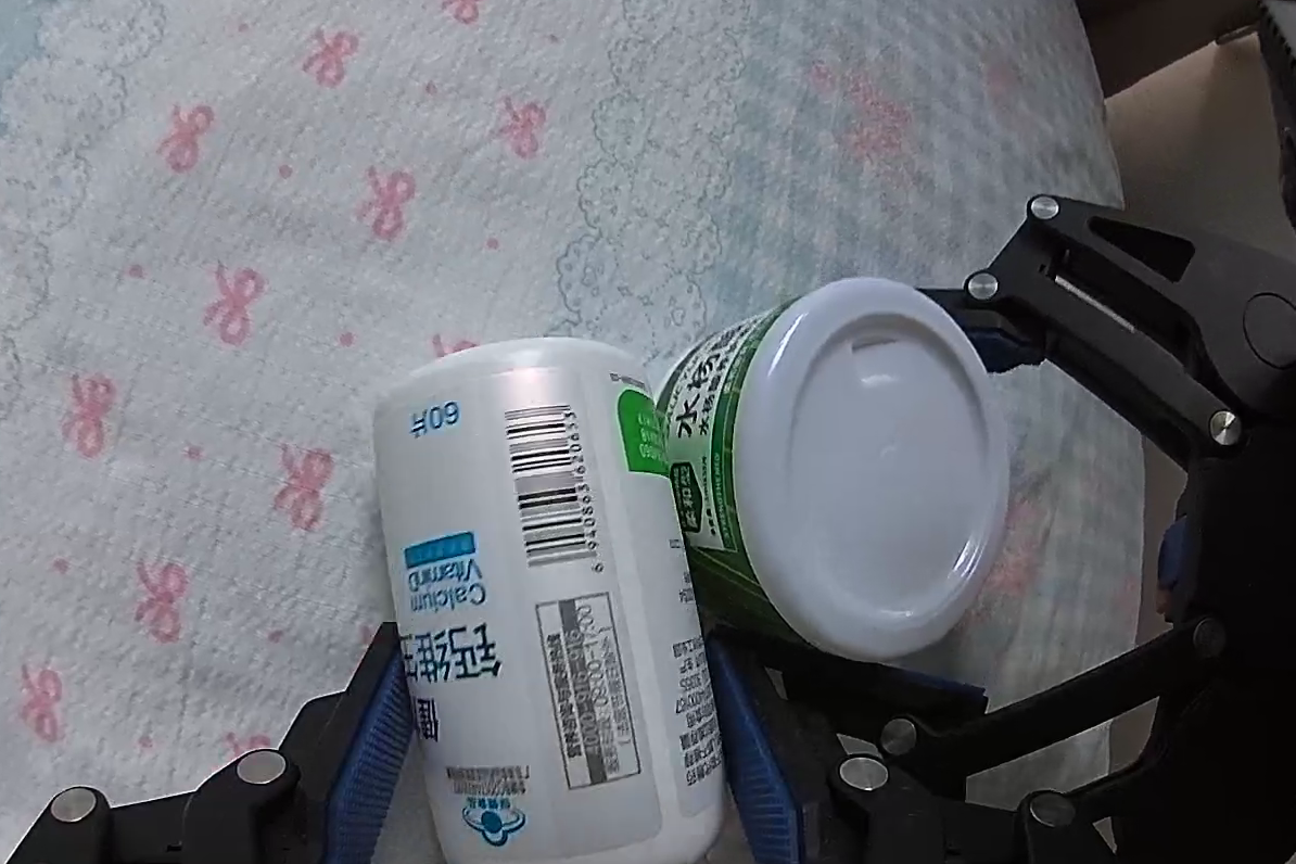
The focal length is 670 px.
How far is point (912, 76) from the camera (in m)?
0.192
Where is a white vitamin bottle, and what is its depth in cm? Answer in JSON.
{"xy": [556, 670], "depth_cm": 9.2}
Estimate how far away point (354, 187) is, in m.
0.125
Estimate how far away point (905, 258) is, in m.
0.182
